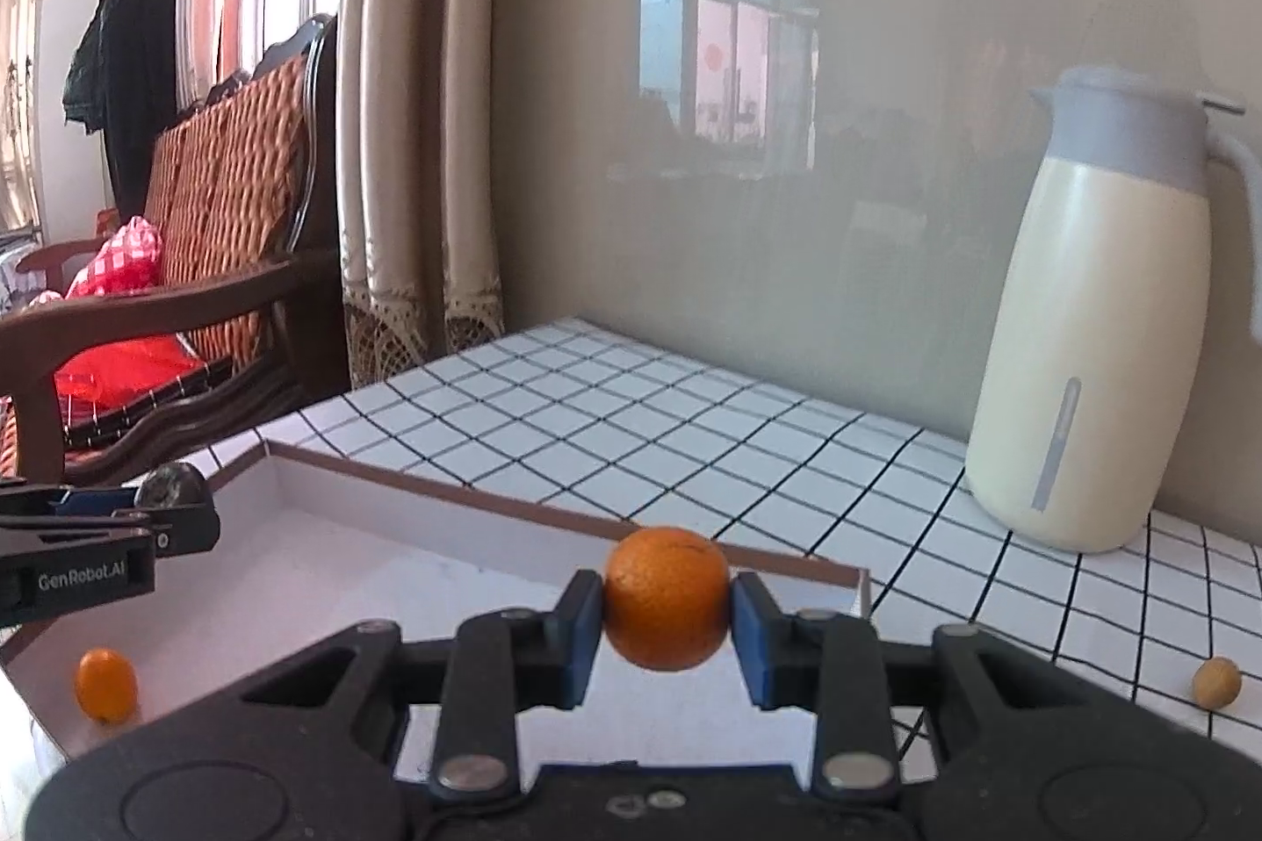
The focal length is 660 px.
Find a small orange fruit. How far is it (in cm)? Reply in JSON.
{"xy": [667, 580], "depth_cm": 12.8}
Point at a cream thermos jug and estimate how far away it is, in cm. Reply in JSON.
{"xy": [1101, 319], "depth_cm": 28.4}
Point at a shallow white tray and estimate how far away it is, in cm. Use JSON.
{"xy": [325, 545], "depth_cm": 31.9}
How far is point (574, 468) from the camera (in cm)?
41.3
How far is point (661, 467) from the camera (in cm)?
42.0
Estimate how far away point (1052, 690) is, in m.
0.070
